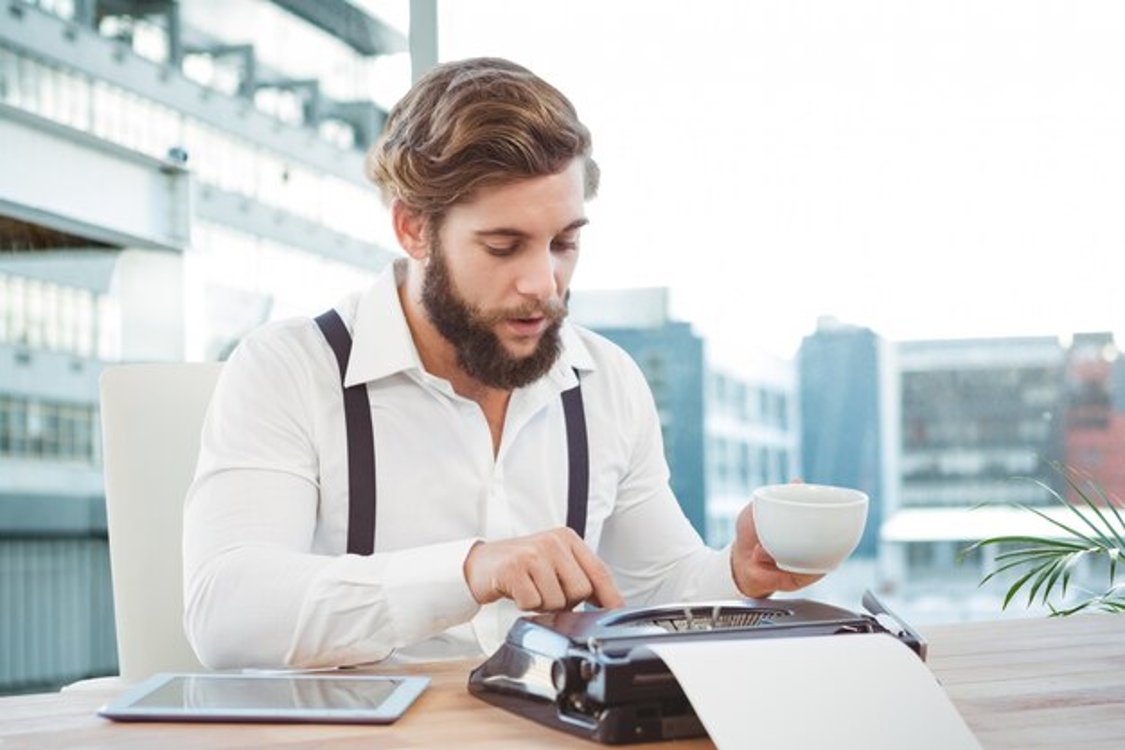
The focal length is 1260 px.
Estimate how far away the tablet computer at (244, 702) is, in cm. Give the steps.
Endpoints: (116, 698), (418, 698)
Physical size: about 23.3 cm
Size in pixels = 418 - 116 = 302 px
Distance from the camera = focal length * physical size / size in pixels = 1260 * 23.3 / 302 = 97.2 cm
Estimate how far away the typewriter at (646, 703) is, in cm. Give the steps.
Endpoints: (468, 686), (924, 658)
Physical size: about 33.8 cm
Size in pixels = sqrt((924 - 468)^2 + (686 - 658)^2) = 457 px
Distance from the camera = focal length * physical size / size in pixels = 1260 * 33.8 / 457 = 93.2 cm
